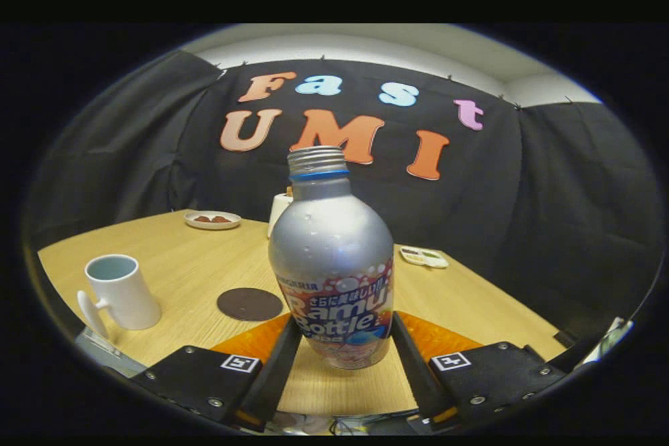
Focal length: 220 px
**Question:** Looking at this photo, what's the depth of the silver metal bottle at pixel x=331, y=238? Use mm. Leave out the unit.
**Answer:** 92

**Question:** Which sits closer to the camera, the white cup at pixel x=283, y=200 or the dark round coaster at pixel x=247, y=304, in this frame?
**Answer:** dark round coaster

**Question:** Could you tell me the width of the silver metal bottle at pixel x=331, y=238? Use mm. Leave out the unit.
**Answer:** 60

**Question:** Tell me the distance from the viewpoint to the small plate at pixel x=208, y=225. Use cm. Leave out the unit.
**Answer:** 57

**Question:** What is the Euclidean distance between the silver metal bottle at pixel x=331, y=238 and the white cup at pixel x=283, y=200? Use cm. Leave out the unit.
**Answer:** 60

